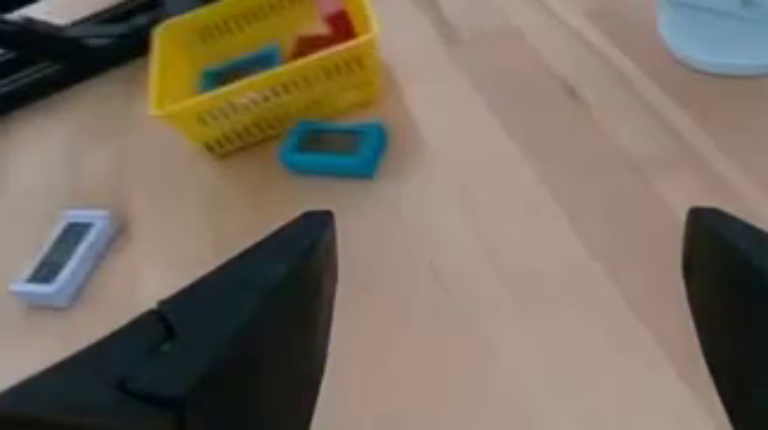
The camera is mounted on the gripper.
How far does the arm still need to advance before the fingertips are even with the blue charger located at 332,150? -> ~34.3 cm
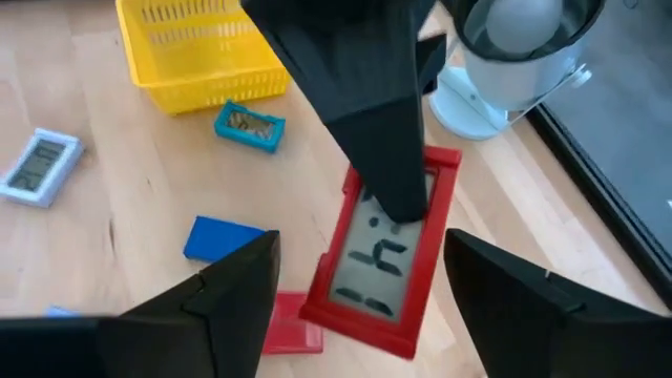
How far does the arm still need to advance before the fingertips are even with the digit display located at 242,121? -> ~24.4 cm
